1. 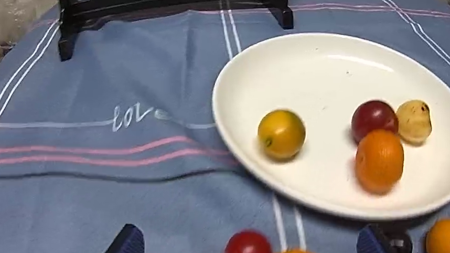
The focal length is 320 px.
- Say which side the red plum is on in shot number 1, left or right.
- Right.
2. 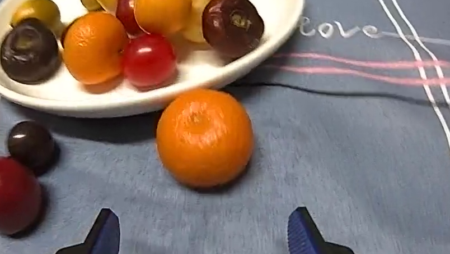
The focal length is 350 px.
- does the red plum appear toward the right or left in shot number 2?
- Left.
